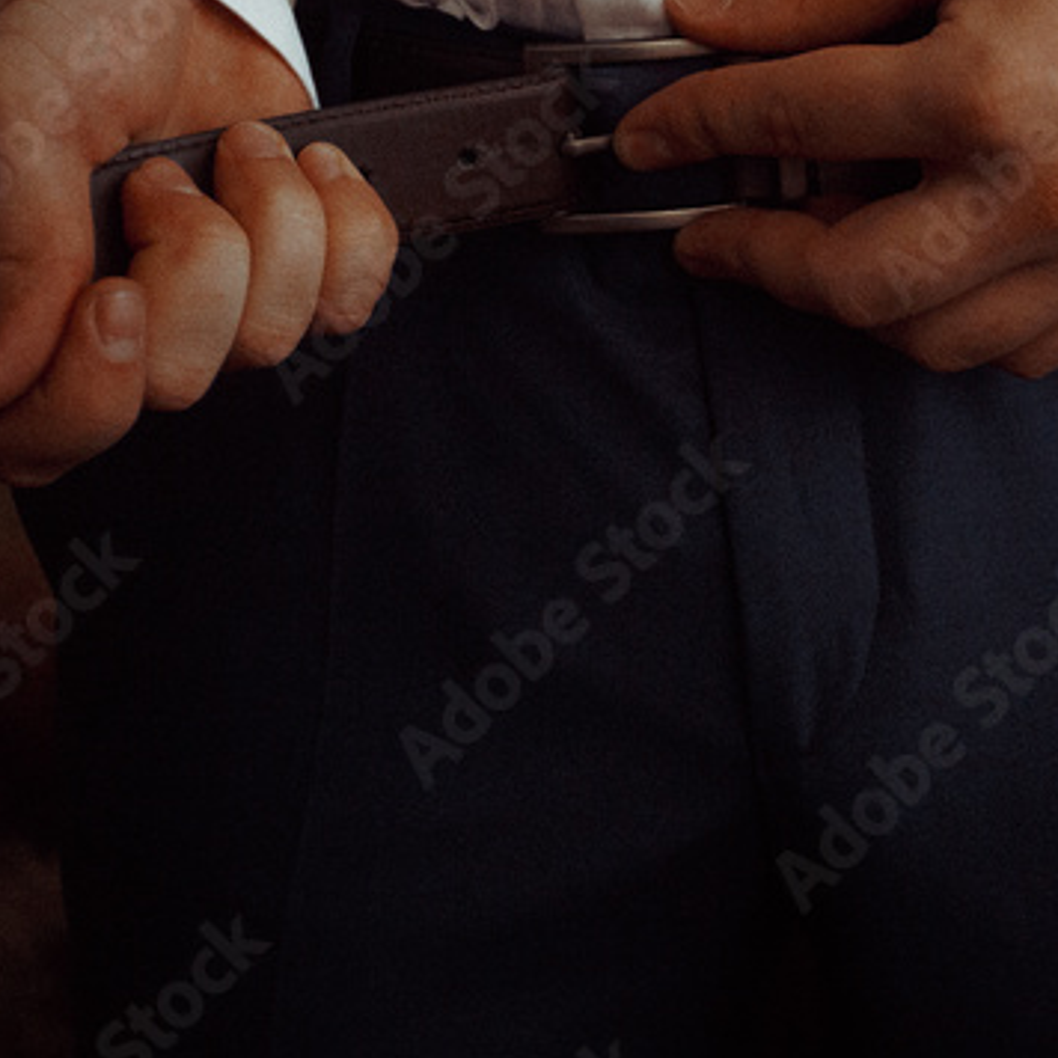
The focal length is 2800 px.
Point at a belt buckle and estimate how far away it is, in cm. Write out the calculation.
Pixel: (604, 138)
Endpoints: (548, 43), (705, 212)
Apparent size = sqrt((705 - 548)**2 + (212 - 43)**2) = 231 px
Actual size ~ 5.1 cm
Distance from the camera = focal length * actual size / apparent size = 2800 * 5.1 / 231 = 61.8 cm
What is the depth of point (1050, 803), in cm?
61.5
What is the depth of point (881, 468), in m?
0.615
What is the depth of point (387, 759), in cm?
63.8
